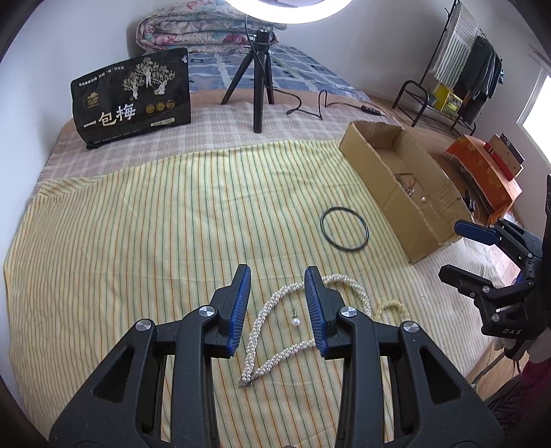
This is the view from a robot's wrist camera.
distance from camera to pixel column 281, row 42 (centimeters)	118
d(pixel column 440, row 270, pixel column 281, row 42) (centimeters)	171
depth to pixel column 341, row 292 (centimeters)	22
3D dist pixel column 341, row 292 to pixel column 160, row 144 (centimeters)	35
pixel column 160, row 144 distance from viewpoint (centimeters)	31
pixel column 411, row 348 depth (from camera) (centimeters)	5
